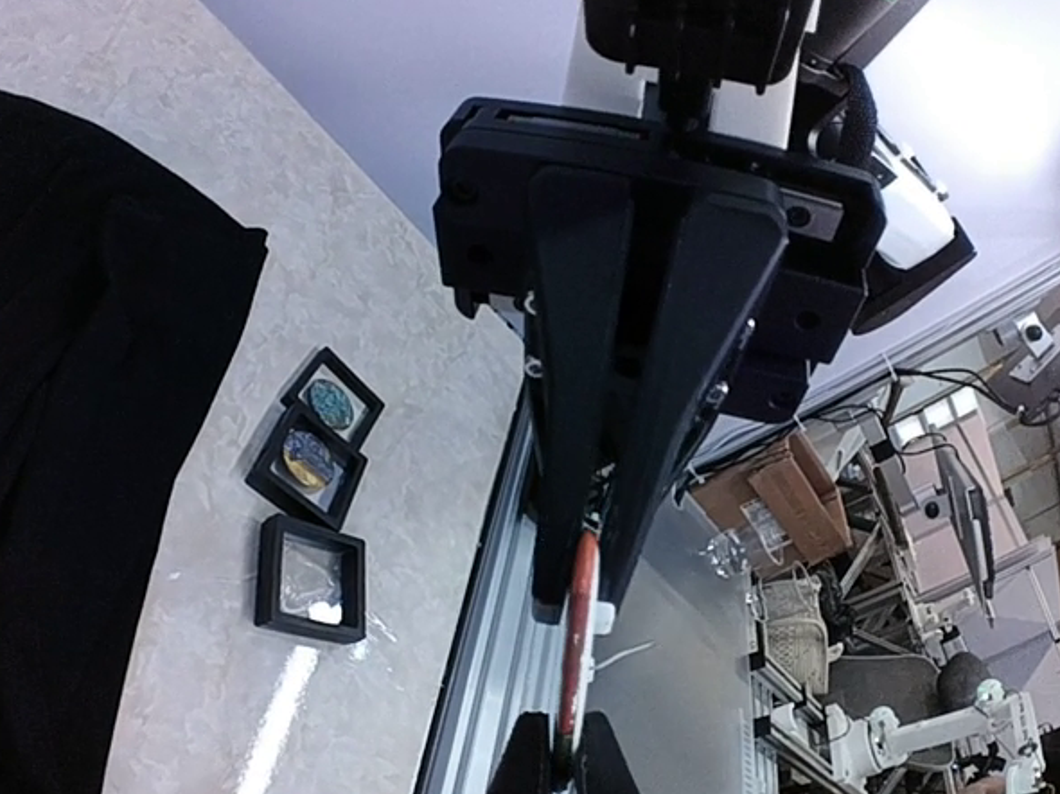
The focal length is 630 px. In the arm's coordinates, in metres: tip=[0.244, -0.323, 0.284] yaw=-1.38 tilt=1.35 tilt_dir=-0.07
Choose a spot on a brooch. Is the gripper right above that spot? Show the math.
Brooch: pixel (581, 635)
Going straight down, the gripper lands at: (117, 788)
Error right in the picture ≈ -0.010 m, after correcting for the viewing angle (in raw pixels, the point is right of the landing spot)
Error up in the picture ≈ 0.011 m
Picture right, in the arm's axes = (cos(yaw), sin(yaw)) = (cos(-1.38), sin(-1.38)) = (0.190, -0.982)
Picture up, in the arm's axes = (-sin(yaw), cos(yaw)) = (0.982, 0.190)
Move = error right × picture right + error up × picture up = -0.010 × (0.190, -0.982) + 0.011 × (0.982, 0.190) = (0.009, 0.012) m
Goal = tip + move = (0.244, -0.323) + (0.009, 0.012) = (0.253, -0.311) m
Length of the move = √(0.009² + 0.012²) = 0.015 m
Lined up (within 0.02 m)? 0.015 < 0.02, so yes
